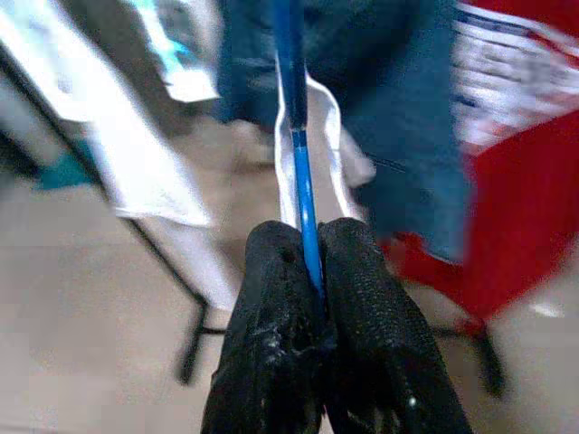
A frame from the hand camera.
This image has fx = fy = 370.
(1) Tell me how much more distant the spot at column 104, row 378 is than the spot at column 450, row 61. Tell me briefly.
Solution: Around 21.9 inches deeper.
(2) Estimate depth: the spot at column 358, row 262. Tell me briefly.
Solution: About 2.8 inches from the camera.
(3) Along the viewing direction, how far away is the spot at column 314, row 245? Answer in a sentence.
Solution: That's 3.2 inches.
(4) How long would a straight line from the spot at column 450, row 61 to the spot at column 358, row 262 be? Answer in a sentence.
Solution: My estimate is 12.7 inches.
(5) Let me know the depth of the spot at column 294, row 113. Answer in a sentence.
Solution: It's about 3.7 inches away.
(6) The spot at column 511, row 354 vs the spot at column 346, row 225: is the first one farther from the camera? True or false?
Solution: true
